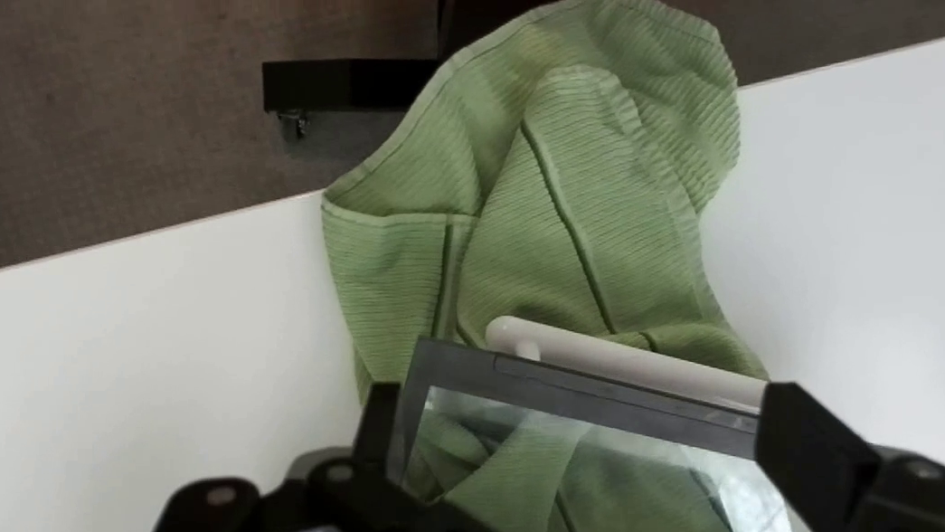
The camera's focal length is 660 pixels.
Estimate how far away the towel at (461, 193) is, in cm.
39.2
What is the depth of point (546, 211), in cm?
38.5
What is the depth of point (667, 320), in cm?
41.5
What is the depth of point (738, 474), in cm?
40.2
